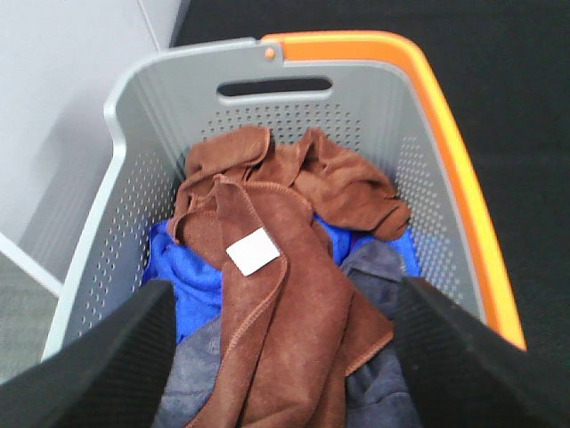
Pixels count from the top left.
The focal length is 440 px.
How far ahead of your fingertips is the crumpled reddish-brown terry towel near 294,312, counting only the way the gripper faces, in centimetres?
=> about 17.5 centimetres
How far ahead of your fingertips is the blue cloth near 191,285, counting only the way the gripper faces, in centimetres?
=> about 22.4 centimetres
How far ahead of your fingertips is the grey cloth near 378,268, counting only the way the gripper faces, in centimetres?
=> about 23.1 centimetres
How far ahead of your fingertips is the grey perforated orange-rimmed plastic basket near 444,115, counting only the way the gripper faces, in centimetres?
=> about 21.0 centimetres
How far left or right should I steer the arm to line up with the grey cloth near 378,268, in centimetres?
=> right: 8.5 centimetres
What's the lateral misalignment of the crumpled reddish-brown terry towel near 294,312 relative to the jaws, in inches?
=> right: 0.4 inches
